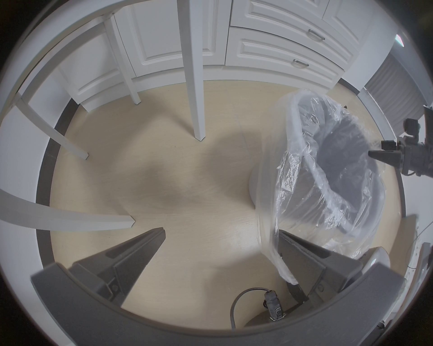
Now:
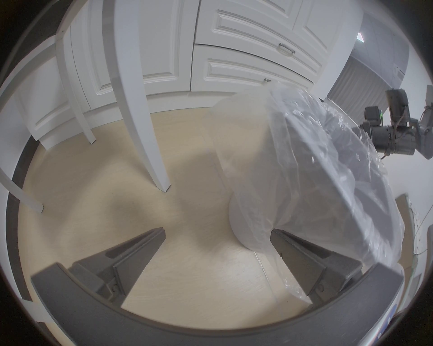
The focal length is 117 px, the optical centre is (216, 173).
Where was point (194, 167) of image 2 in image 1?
[224, 126]
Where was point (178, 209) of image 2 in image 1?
[209, 153]
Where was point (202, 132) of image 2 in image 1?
[233, 100]
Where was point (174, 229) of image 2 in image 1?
[204, 167]
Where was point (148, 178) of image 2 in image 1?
[188, 130]
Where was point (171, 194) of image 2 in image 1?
[205, 143]
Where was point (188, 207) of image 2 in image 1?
[216, 153]
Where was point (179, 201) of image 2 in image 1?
[211, 148]
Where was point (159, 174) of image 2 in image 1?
[201, 124]
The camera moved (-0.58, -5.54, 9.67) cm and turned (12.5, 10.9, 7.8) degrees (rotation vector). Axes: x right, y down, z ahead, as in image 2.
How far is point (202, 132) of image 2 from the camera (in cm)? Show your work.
In image 1: (233, 100)
Lens distortion: too large to triangulate
Depth by eye ~ 40.1 cm
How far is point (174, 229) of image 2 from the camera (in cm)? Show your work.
In image 1: (204, 167)
Lens distortion: too large to triangulate
Depth by eye ~ 22.3 cm
